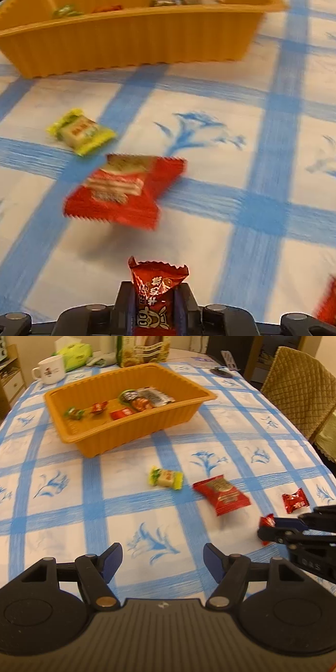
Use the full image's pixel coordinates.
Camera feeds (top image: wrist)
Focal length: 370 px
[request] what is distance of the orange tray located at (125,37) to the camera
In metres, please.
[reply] Maybe 0.288 metres.
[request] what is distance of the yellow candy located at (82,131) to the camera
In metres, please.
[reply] Maybe 0.251 metres.
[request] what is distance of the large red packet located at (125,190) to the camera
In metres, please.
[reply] Maybe 0.181 metres.
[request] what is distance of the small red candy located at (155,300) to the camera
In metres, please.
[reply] Maybe 0.128 metres.
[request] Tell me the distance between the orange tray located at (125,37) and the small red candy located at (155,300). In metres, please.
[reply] 0.239 metres
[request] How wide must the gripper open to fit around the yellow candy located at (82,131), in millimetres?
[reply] Around 26 millimetres across.
